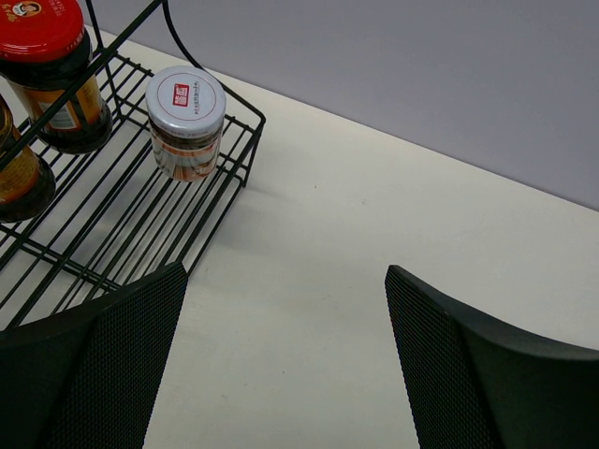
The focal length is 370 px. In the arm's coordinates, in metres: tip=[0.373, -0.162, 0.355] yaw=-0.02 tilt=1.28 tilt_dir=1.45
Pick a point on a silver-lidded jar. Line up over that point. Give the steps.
Silver-lidded jar: at (187, 122)
Going straight down, the gripper lands at: (209, 337)
Offset right in the picture ≈ -0.051 m
Offset up in the picture ≈ 0.138 m
Picture right, in the arm's axes = (cos(yaw), sin(yaw)) = (cos(-0.02), sin(-0.02)) = (1.000, -0.020)
Picture up, in the arm's axes = (-sin(yaw), cos(yaw)) = (0.020, 1.000)
Move = offset right · picture right + offset up · picture up = -0.051 · (1.000, -0.020) + 0.138 · (0.020, 1.000) = (-0.048, 0.139) m
Goal = tip + move = (0.373, -0.162) + (-0.048, 0.139) = (0.325, -0.023) m
Distance to move = √((-0.048)² + 0.139²) = 0.147 m
Lined up already (within 0.02 m)? 0.147 ≥ 0.02, so no
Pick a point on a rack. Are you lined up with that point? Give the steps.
Rack: at (122, 233)
Going straight down, the gripper lands at: (209, 337)
Offset right in the picture ≈ -0.121 m
Offset up in the picture ≈ 0.123 m
Picture right, in the arm's axes = (cos(yaw), sin(yaw)) = (cos(-0.02), sin(-0.02)) = (1.000, -0.020)
Picture up, in the arm's axes = (-sin(yaw), cos(yaw)) = (0.020, 1.000)
Move = offset right · picture right + offset up · picture up = -0.121 · (1.000, -0.020) + 0.123 · (0.020, 1.000) = (-0.119, 0.125) m
Goal = tip + move = (0.373, -0.162) + (-0.119, 0.125) = (0.254, -0.037) m
Distance to move = √((-0.119)² + 0.125²) = 0.173 m
Lined up (within 0.02 m)? 0.173 ≥ 0.02, so no
